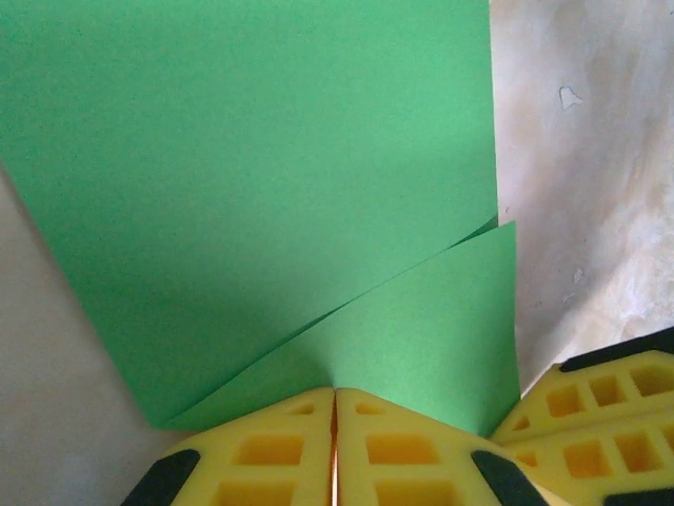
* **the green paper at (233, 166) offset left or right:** left: 0.7 in
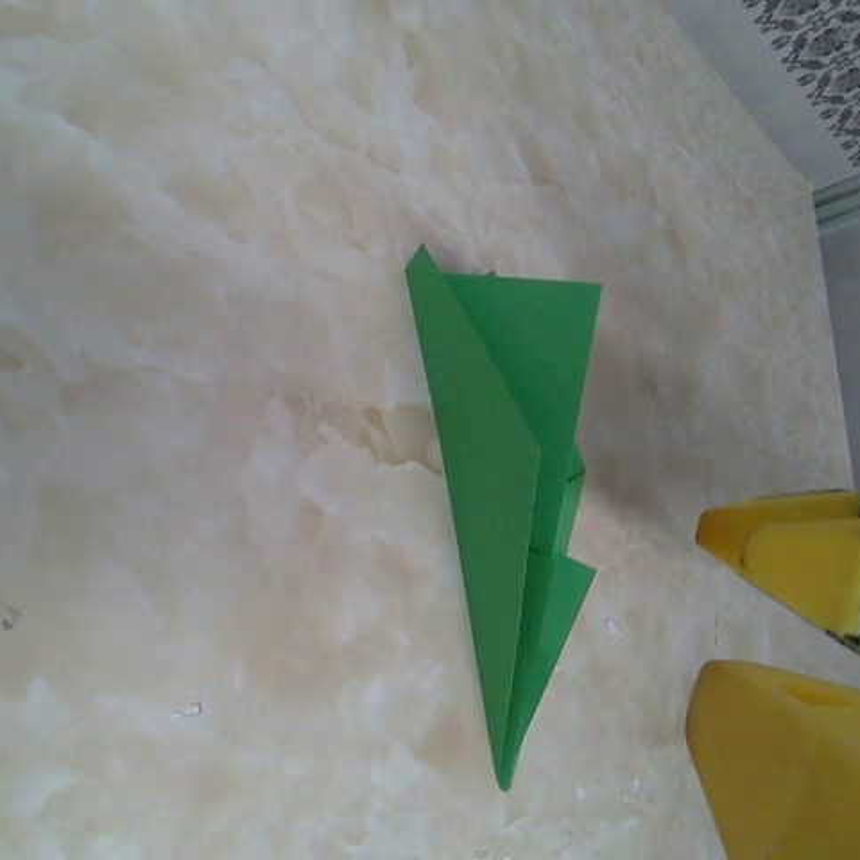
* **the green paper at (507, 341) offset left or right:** right: 2.6 in
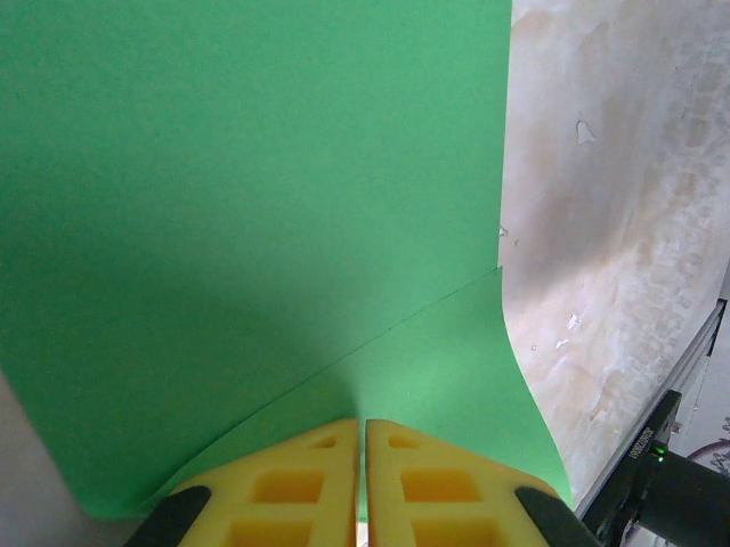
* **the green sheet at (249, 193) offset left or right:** left: 0.6 in
